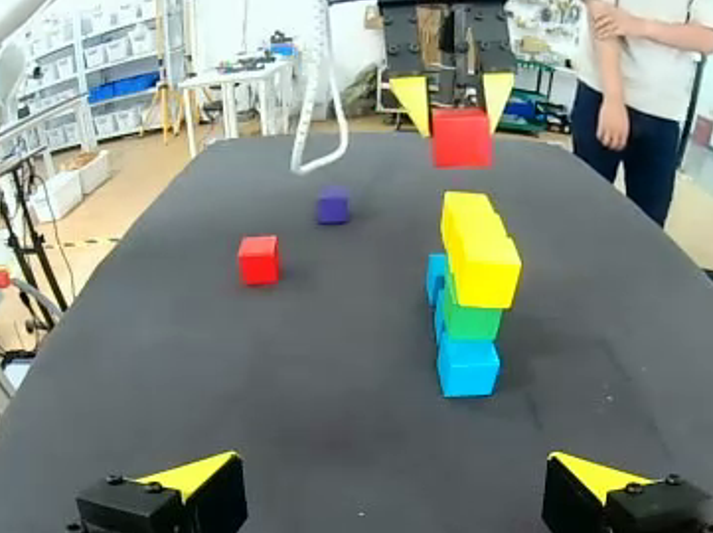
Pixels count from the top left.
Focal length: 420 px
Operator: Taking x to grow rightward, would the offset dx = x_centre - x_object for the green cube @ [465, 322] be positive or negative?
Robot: Negative
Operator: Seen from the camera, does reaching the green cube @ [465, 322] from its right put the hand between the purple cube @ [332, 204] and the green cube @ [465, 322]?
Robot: No
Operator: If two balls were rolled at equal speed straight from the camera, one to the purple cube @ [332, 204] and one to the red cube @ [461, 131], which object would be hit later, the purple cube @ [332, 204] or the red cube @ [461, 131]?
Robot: The purple cube
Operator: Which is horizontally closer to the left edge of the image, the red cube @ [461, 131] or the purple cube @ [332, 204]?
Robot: The purple cube
